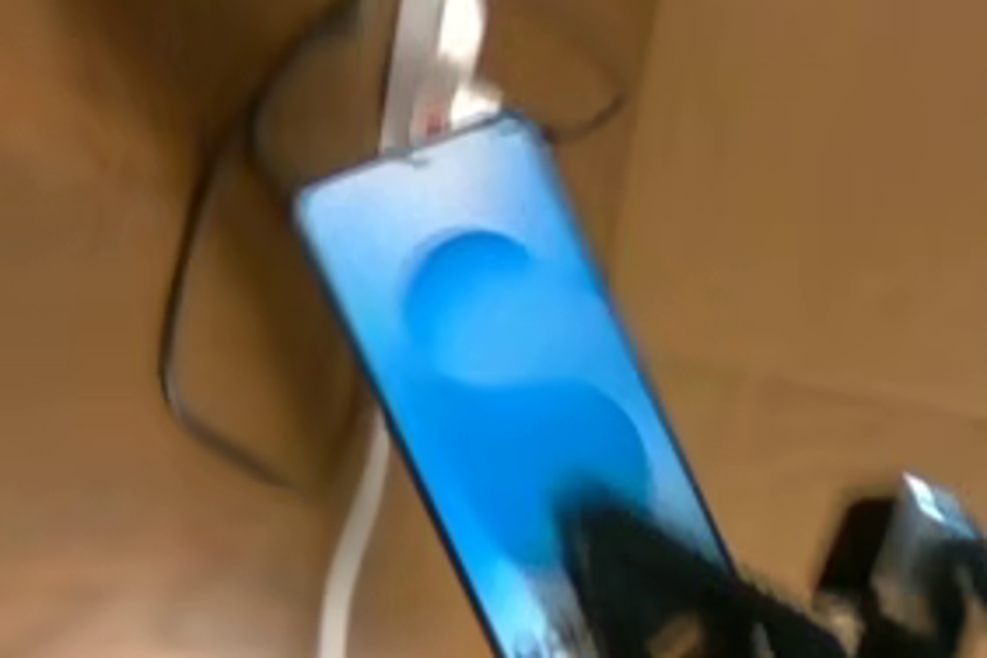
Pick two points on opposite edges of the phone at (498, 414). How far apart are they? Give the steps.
True size: about 6.7 cm
Endpoints: (407, 456), (633, 353)
Apparent size = sqrt((633 - 407)^2 + (456 - 353)^2) = 248 px
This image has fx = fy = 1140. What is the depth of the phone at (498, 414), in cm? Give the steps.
Distance from the camera = focal length * true size / apparent size = 1140 * 6.7 / 248 = 30.8 cm
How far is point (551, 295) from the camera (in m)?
0.302
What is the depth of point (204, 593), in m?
0.614
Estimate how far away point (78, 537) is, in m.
0.495
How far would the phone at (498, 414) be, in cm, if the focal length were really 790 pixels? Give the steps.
Distance from the camera = focal length * true size / apparent size = 790 * 6.7 / 248 = 21.3 cm
